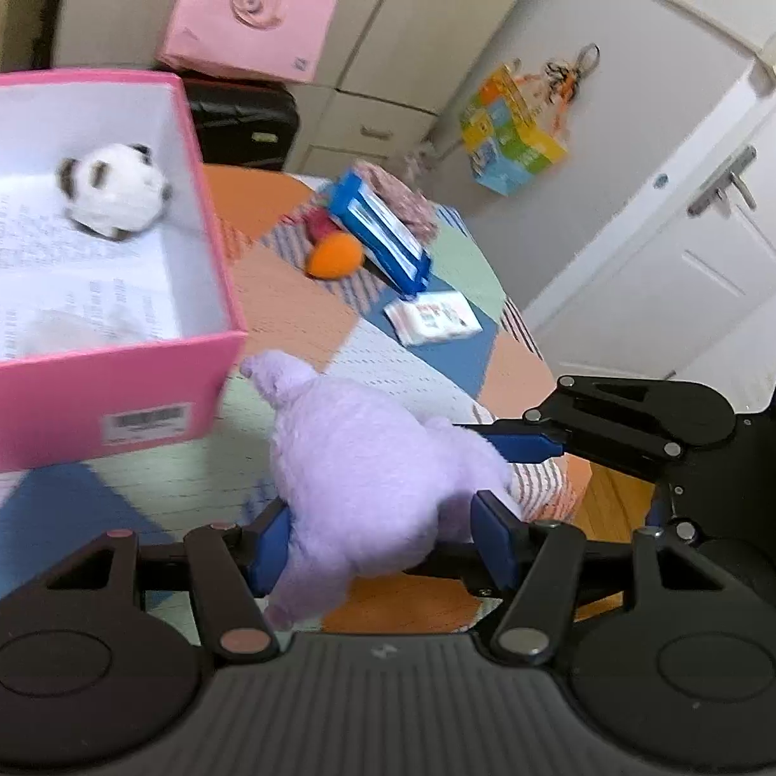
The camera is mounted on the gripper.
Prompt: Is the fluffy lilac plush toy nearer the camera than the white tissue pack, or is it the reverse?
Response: the fluffy lilac plush toy

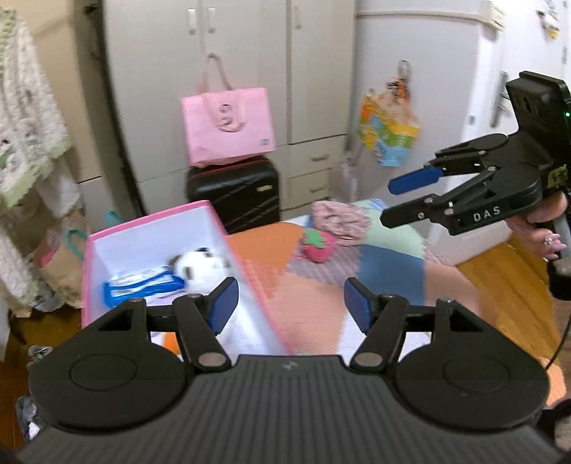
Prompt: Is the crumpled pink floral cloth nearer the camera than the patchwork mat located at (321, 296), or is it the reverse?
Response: the patchwork mat

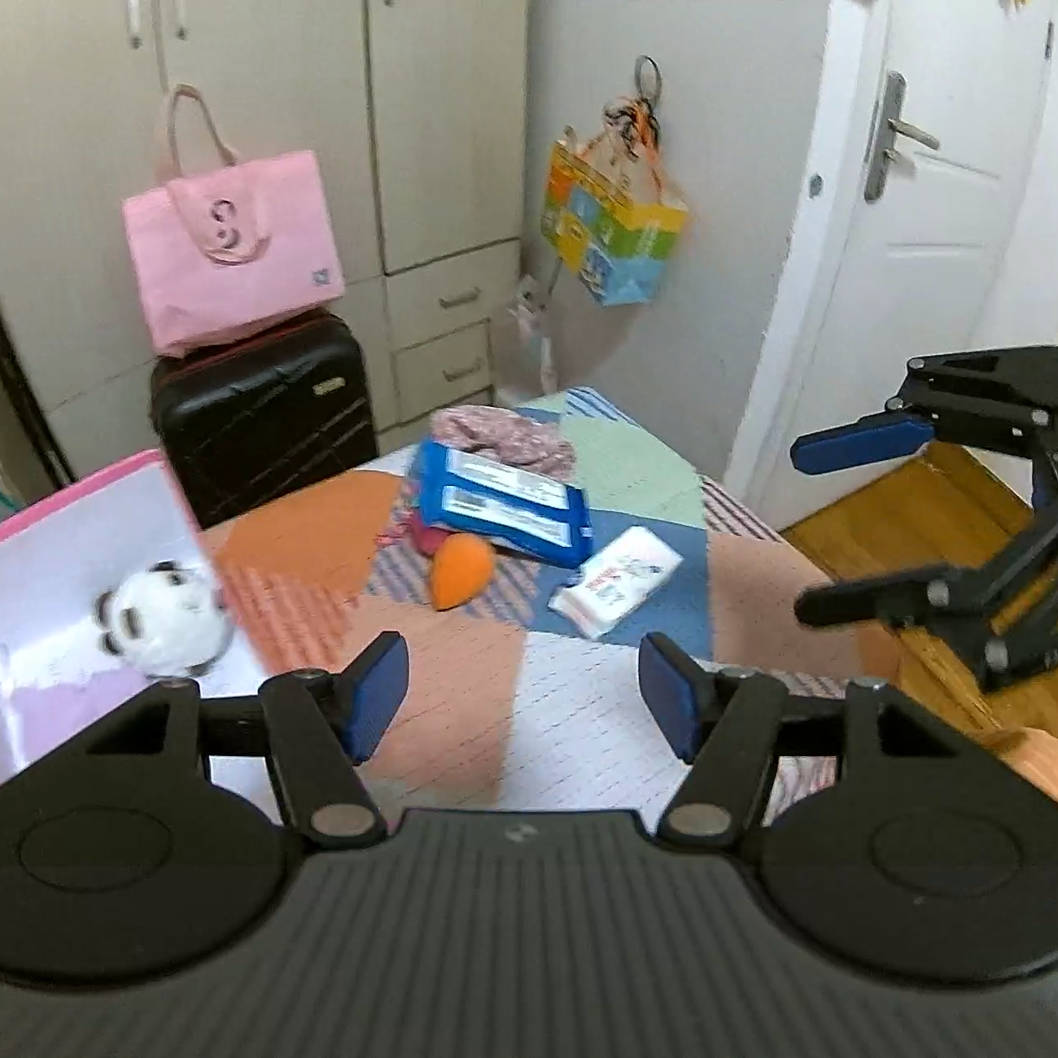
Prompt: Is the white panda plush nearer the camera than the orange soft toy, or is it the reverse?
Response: the white panda plush

